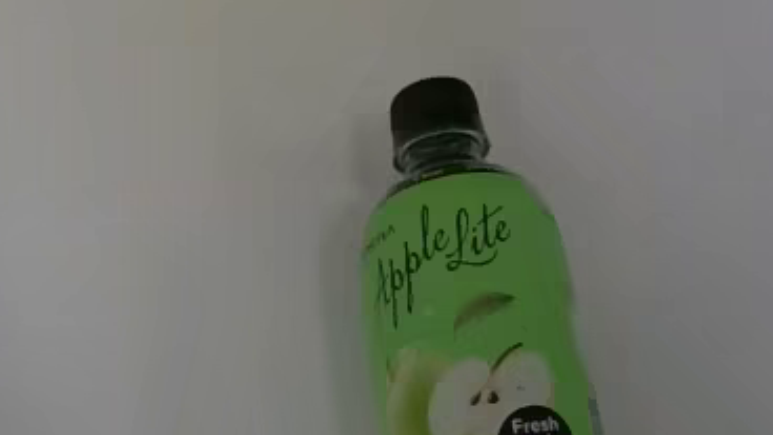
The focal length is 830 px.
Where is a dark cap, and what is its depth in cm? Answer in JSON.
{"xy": [425, 108], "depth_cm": 27.0}
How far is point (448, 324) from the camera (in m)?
0.230
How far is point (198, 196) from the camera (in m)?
0.297
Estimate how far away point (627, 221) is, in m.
0.314
